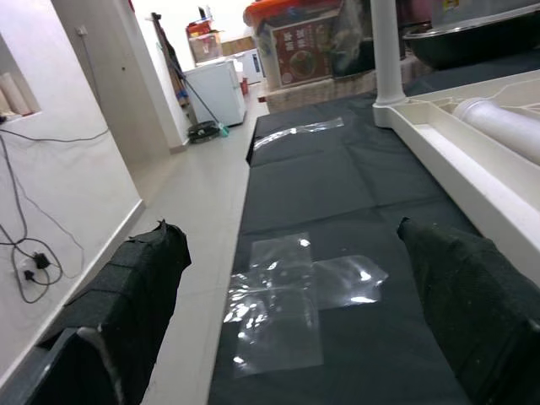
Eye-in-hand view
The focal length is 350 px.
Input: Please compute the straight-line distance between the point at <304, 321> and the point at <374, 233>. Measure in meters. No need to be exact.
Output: About 0.11 m.
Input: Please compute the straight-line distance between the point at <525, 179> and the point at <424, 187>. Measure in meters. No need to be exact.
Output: About 0.09 m.
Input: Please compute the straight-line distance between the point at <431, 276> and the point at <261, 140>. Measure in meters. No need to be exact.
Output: About 0.58 m.
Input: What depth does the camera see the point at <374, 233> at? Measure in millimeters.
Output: About 300 mm.
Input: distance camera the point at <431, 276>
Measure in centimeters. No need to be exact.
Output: About 9 cm.
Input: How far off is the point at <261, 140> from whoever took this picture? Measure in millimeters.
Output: About 650 mm.
